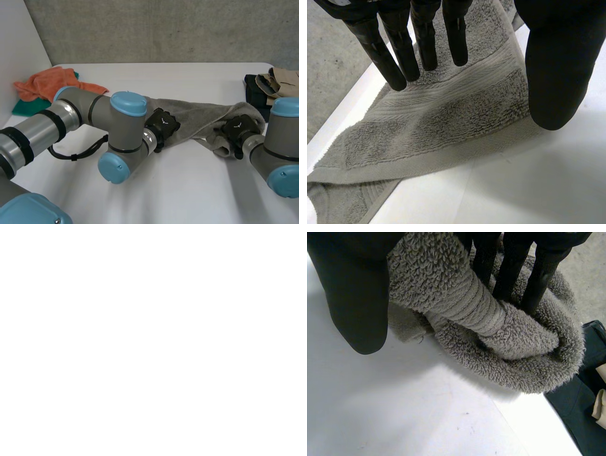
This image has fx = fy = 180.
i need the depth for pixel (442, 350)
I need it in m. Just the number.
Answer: 0.136
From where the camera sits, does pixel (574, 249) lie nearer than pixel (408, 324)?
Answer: nope
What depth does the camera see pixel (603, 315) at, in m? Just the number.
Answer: 0.538
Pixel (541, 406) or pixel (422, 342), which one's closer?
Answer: pixel (422, 342)
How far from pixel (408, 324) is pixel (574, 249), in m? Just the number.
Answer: 0.590
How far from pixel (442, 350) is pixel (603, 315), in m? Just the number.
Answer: 0.608
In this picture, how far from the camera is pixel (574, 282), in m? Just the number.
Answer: 0.542
